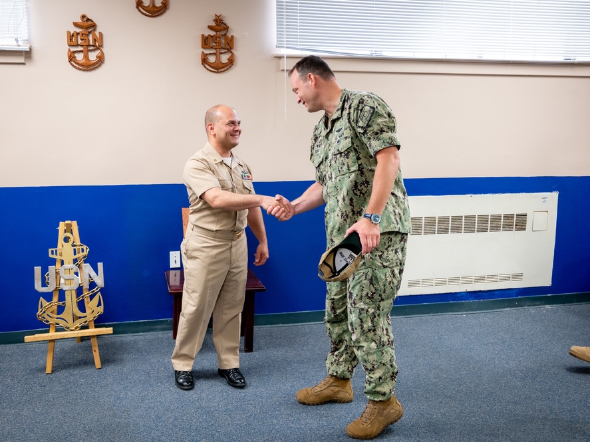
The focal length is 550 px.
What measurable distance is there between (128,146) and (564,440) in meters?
2.86

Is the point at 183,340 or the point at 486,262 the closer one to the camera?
the point at 183,340

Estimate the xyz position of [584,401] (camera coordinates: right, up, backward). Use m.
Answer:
(1.46, -0.91, -2.80)

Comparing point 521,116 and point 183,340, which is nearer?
point 183,340

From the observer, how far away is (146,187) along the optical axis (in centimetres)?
353

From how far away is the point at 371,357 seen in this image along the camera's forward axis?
2348mm

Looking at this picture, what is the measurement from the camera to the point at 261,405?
271 cm

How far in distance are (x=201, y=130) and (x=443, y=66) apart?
1.77 meters

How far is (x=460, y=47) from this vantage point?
3.95m

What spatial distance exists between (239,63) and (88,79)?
0.95 m

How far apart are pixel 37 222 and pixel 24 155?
16.4 inches

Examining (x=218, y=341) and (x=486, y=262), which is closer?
(x=218, y=341)

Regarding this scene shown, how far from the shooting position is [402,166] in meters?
3.94

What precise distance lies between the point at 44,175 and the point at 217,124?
4.24 feet

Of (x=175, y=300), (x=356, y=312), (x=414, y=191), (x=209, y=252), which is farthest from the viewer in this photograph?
(x=414, y=191)

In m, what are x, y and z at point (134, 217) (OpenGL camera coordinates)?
(-1.04, 0.03, -3.54)

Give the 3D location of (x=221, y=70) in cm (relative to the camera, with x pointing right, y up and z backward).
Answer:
(-48, 97, -353)

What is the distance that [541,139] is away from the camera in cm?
418

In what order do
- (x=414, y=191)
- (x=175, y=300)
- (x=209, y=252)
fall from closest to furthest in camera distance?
(x=209, y=252) → (x=175, y=300) → (x=414, y=191)

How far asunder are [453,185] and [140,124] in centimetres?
224

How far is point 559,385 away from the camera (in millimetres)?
2978

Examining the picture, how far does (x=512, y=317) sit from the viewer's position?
4.05 m

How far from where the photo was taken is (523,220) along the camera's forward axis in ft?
13.7
